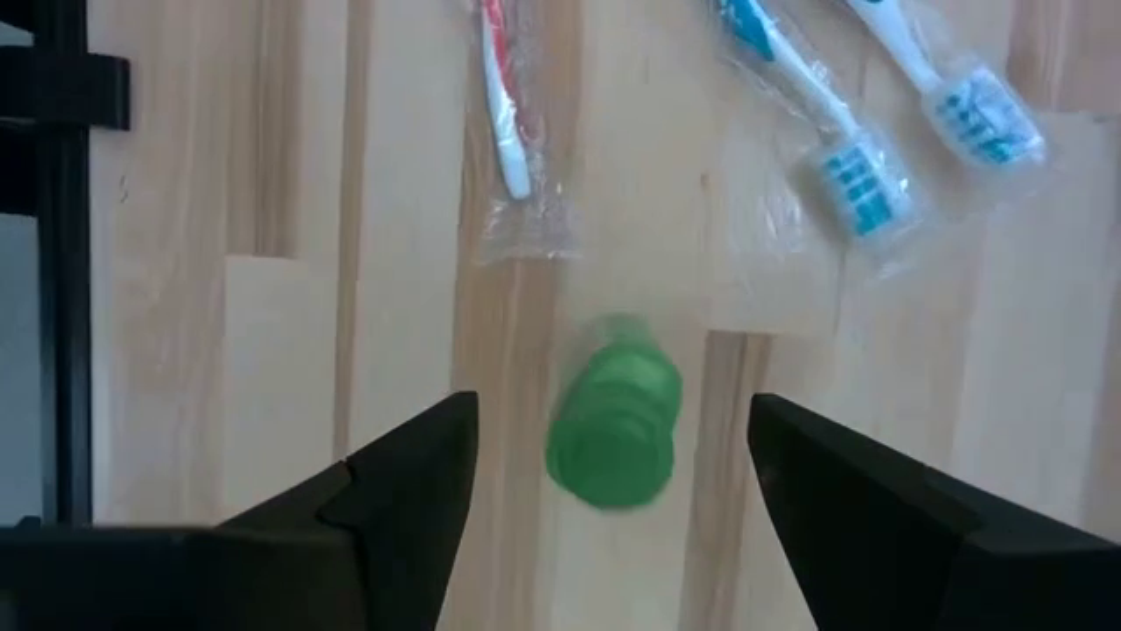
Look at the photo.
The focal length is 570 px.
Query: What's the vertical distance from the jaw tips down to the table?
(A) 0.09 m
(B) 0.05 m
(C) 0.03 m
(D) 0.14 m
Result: A
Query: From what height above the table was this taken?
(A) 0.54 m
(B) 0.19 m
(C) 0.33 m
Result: B
